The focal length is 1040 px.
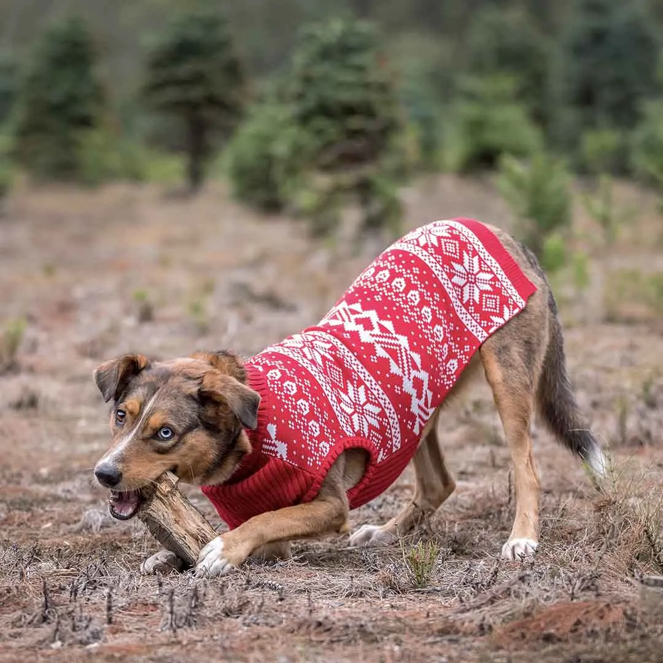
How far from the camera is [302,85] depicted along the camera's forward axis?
20.1 m

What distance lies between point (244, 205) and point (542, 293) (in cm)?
2540

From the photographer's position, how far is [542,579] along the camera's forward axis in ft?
16.6

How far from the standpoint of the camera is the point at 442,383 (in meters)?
6.48

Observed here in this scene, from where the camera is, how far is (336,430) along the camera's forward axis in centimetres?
584

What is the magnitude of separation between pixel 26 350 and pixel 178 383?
26.4ft

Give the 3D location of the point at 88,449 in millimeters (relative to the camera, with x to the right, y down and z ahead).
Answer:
(-2108, 1023, 9016)

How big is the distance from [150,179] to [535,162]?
109ft

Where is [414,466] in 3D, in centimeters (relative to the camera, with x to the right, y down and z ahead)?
(57, 93, 718)

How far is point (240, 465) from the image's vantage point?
5.79 meters

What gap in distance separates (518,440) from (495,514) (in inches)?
25.4

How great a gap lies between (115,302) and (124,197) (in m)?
21.8

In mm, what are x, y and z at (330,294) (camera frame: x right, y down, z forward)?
(-15, -591, 16562)

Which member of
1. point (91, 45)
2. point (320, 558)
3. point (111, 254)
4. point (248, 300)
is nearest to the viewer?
point (320, 558)

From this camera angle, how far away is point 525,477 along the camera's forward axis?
6.56m

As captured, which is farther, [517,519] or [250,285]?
[250,285]

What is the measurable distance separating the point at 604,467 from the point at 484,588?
1.83 meters

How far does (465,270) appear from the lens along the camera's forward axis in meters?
6.65

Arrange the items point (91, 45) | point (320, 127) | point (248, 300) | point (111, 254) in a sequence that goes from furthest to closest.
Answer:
point (91, 45), point (111, 254), point (320, 127), point (248, 300)

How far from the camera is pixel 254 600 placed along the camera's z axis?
191 inches

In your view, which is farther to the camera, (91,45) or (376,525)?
(91,45)

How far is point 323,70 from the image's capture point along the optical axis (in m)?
19.7

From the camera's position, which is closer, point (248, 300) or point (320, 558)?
point (320, 558)
